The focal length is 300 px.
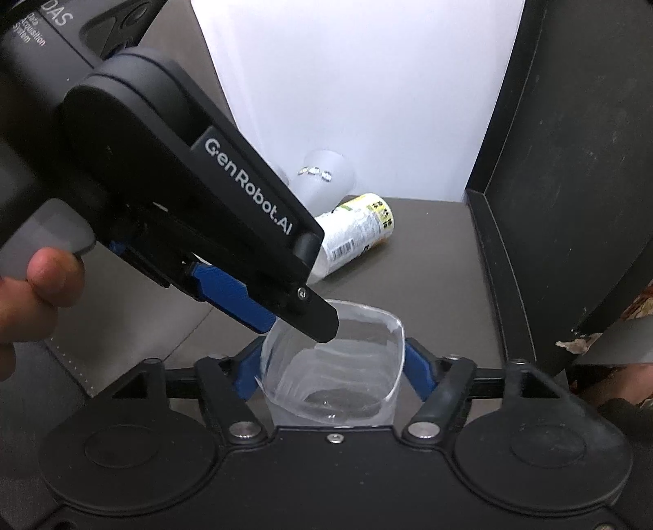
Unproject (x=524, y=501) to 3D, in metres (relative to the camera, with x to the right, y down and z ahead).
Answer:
(0.032, 0.037, 0.033)

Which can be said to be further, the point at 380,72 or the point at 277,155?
the point at 277,155

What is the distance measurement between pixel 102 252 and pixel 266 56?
33.3cm

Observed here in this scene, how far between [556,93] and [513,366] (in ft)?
1.015

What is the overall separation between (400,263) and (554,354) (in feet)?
0.554

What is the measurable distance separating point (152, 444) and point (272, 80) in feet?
1.460

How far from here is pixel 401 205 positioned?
0.391 meters

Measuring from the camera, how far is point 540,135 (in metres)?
0.240

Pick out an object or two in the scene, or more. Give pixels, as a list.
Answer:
- clear plastic cup (333, 367)

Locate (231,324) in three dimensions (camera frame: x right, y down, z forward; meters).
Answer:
(-0.084, 0.037, 0.236)

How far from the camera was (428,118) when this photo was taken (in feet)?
1.120

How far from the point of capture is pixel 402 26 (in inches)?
10.62

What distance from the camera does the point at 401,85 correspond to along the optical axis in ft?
1.058

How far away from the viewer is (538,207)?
0.807 ft

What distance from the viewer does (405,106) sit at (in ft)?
1.113

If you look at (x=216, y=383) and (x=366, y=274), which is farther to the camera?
(x=366, y=274)

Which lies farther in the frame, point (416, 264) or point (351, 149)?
point (351, 149)

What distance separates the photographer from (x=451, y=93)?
0.311m
